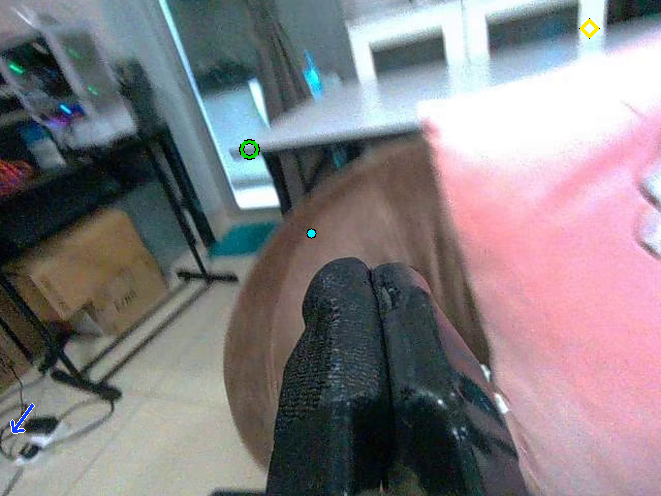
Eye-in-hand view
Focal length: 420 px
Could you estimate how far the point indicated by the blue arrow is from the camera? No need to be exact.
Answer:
138 cm
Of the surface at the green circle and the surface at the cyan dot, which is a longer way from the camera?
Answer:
the surface at the green circle
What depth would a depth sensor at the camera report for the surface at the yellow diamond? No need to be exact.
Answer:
118 cm
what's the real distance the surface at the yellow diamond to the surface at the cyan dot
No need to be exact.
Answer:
110 cm
